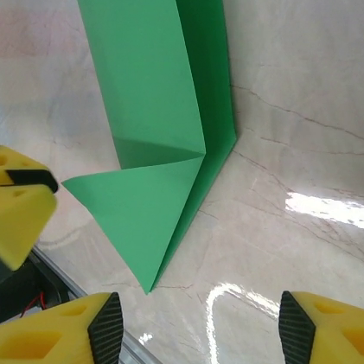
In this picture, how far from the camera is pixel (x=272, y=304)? 0.137 meters.
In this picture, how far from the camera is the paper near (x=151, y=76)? 0.146 meters.
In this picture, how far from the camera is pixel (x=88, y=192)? 0.173 meters.
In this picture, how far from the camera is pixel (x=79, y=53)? 0.204 meters.
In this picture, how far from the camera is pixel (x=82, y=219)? 0.284 meters.
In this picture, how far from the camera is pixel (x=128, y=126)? 0.176 meters.
